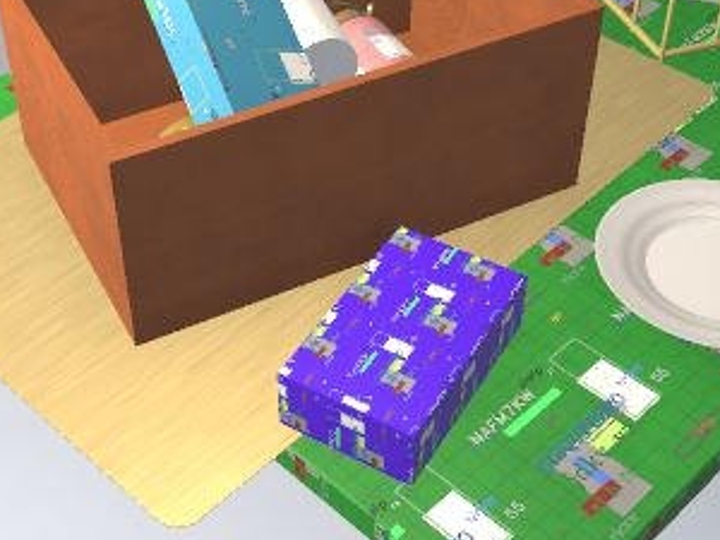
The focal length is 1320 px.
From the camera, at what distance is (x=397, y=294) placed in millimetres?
906

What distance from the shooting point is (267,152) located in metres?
0.878

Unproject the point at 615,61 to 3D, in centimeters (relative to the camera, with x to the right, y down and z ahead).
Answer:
(23.1, -18.9, 119.2)

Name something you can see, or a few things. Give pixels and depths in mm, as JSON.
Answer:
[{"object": "box", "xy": [217, 13], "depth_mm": 910}]

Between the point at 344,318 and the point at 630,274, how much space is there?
231 mm

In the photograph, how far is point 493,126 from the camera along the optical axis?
0.973 m

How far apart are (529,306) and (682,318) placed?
108mm

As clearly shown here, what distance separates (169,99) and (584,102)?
1.180 feet

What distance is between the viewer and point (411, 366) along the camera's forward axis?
85.9 centimetres

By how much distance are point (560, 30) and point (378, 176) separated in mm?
167

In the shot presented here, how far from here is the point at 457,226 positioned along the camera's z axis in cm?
102.8

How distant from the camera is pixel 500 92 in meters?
0.953

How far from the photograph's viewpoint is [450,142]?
3.155 feet

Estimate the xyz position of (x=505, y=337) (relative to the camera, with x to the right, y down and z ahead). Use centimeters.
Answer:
(10.1, 4.6, 92.7)

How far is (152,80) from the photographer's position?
111.0cm
